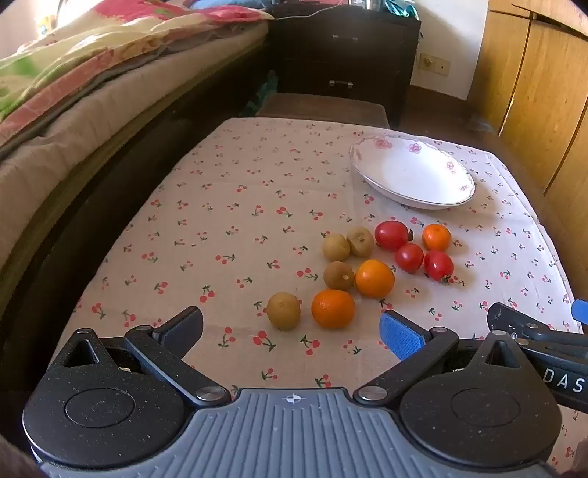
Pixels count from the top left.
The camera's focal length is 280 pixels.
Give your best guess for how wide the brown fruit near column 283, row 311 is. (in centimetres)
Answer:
2.8
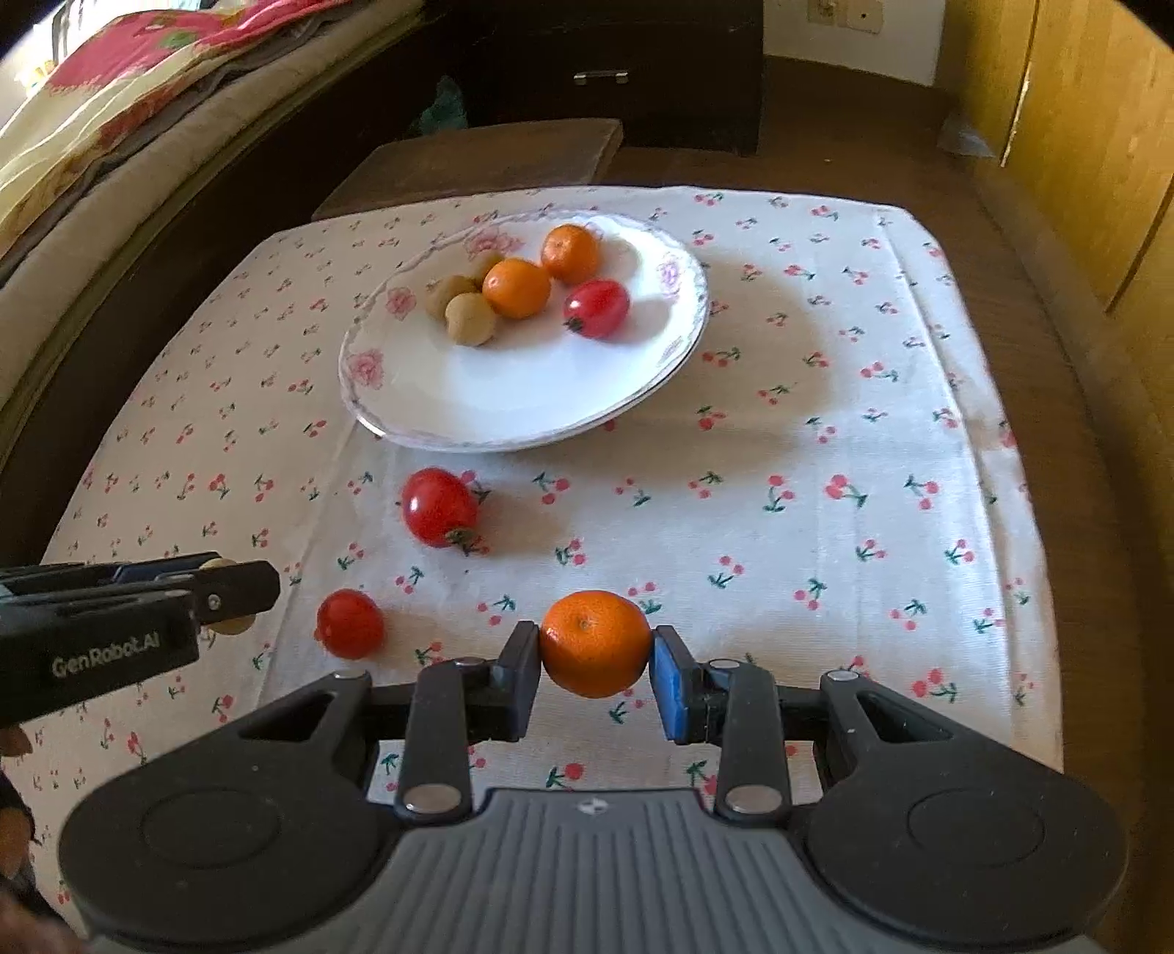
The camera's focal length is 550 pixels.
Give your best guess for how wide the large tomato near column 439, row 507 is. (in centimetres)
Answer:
3.2
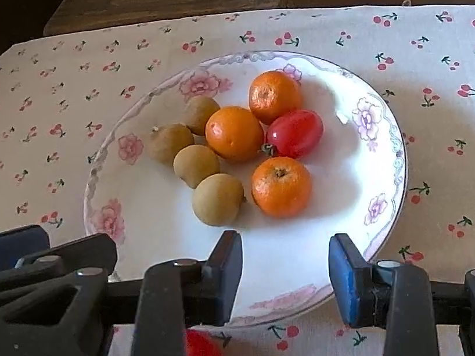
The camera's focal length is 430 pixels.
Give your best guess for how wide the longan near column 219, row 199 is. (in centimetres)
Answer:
3.0
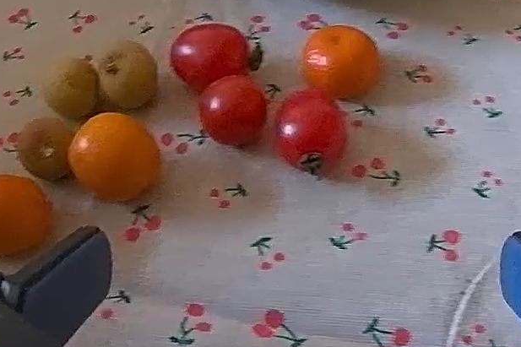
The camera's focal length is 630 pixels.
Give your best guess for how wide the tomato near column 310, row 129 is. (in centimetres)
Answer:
2.8
